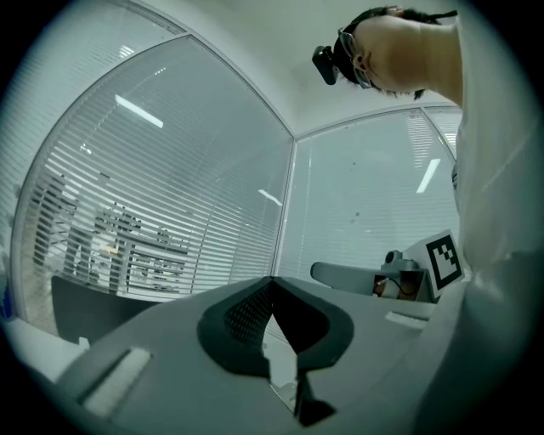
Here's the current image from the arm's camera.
what is distance between the surface at (283, 105) and the surface at (196, 107)
Answer in mm. Format: JSON
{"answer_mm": 905}
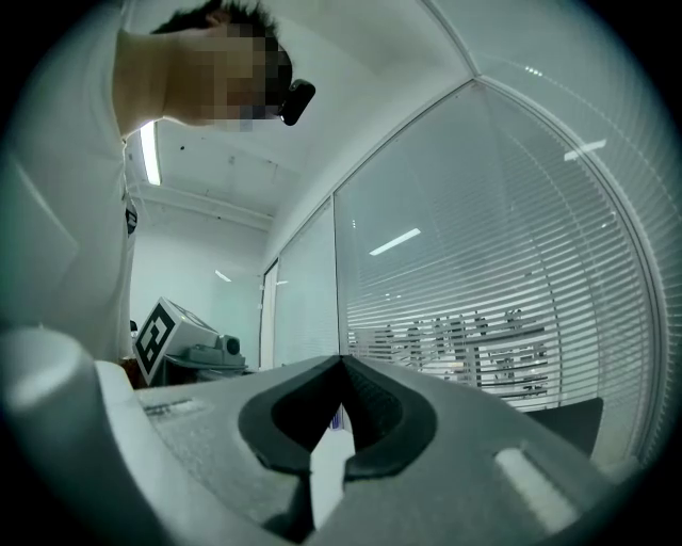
what is distance between the surface at (291, 296) and the surface at (292, 318)
Answer in mm. Format: JSON
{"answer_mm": 228}
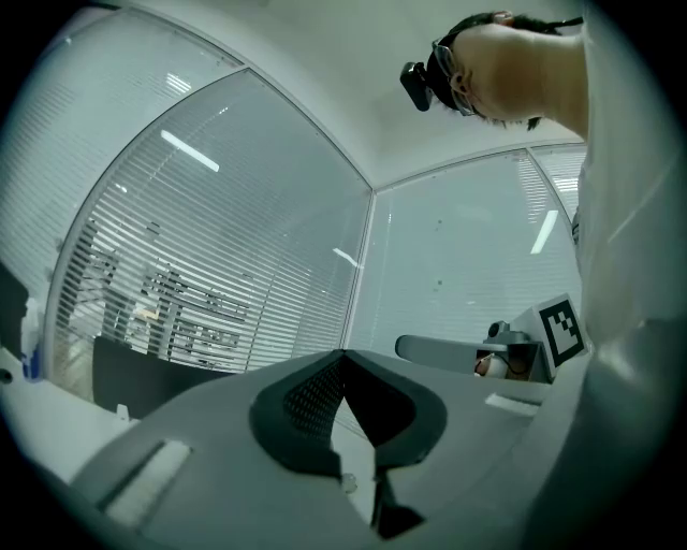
what is distance between the surface at (192, 288) and the surface at (366, 246)
Answer in mm. Format: JSON
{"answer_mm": 933}
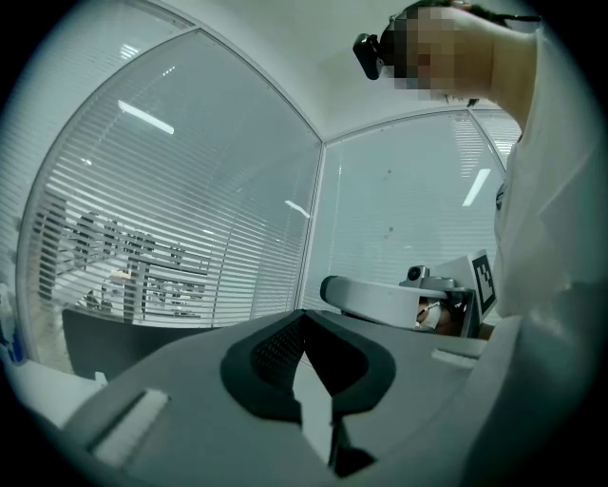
what is distance between the surface at (203, 304) and the surface at (311, 262)
Answer in mm. Format: JSON
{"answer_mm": 572}
